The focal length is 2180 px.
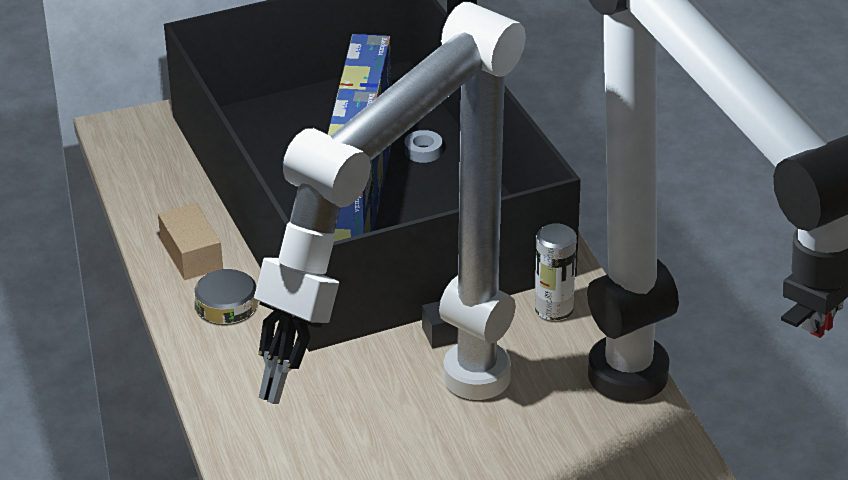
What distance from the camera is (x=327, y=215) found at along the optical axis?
2.450 m

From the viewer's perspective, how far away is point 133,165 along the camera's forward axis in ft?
10.746

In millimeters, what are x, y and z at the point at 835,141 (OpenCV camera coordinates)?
(438, -105, 2324)

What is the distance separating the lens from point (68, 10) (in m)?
3.371

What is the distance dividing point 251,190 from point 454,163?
1.257 ft

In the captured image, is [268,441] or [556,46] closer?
[268,441]

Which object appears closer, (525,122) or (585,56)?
(525,122)

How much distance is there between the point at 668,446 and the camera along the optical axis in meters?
2.787

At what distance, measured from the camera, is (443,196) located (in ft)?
10.504

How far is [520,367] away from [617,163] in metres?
0.373

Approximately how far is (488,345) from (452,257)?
0.168m

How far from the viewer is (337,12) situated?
3374 millimetres

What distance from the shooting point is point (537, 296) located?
2970 millimetres

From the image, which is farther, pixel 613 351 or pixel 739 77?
pixel 613 351

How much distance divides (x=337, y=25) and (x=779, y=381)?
1328mm

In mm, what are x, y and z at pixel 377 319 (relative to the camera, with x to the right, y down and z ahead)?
(-63, 108, 2954)

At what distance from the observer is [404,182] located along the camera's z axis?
3230 mm
